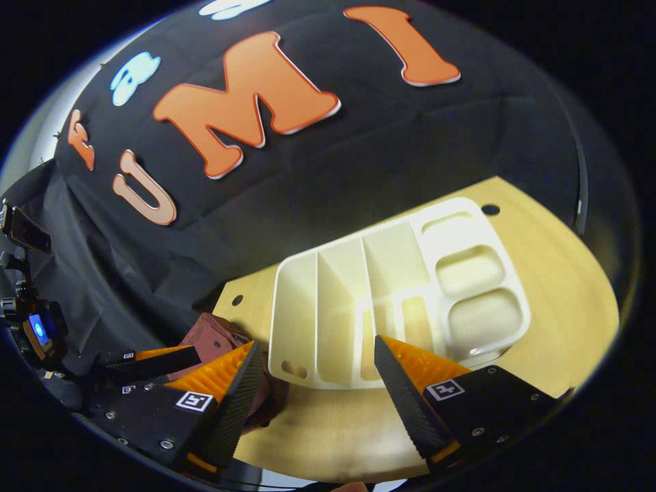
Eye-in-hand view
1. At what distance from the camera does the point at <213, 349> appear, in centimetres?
Around 43.0cm.
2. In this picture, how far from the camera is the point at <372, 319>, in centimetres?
Around 36.6cm.
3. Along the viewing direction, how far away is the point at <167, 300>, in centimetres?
Around 69.5cm.
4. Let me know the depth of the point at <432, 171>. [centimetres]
Around 46.7cm.
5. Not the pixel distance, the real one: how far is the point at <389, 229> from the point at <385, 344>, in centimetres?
Around 21.8cm.
